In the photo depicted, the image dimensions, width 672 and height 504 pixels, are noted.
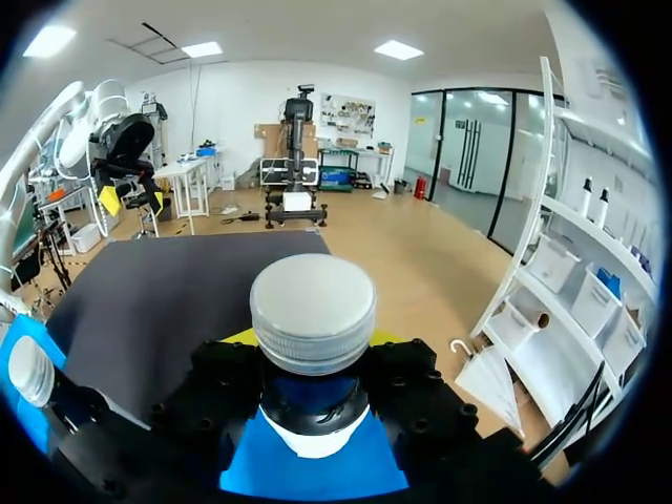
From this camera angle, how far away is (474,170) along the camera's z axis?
274.4cm

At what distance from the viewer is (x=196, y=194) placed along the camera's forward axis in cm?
268.3

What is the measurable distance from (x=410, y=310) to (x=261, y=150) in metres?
3.543

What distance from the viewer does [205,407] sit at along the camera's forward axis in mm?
46

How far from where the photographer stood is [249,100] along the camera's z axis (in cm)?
315.0

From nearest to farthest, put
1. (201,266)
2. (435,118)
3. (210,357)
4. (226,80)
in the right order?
(210,357) < (201,266) < (226,80) < (435,118)

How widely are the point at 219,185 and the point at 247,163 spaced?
0.637m

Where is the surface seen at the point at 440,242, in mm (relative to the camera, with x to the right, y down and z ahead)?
(1397, -44, 2402)

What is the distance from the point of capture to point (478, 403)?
72.9cm

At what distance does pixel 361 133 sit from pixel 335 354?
4.515 metres

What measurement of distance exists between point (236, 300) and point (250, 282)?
0.173ft

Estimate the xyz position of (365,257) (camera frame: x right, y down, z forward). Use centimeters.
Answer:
(38.9, 11.1, 202.0)

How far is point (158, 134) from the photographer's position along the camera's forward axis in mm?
2789

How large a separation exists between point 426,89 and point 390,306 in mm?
4198

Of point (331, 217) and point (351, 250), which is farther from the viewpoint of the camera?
point (331, 217)

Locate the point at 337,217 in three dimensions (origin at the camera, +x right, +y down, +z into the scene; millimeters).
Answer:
(174, -347, 2761)

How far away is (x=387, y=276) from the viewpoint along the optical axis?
178.9cm

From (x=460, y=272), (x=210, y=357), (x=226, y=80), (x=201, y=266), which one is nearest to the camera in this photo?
(x=210, y=357)

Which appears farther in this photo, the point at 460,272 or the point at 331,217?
the point at 331,217

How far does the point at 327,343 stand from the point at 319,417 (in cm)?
4.8

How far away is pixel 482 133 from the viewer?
239.7cm

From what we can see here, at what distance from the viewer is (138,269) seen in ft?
1.238

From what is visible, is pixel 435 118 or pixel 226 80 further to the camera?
pixel 435 118
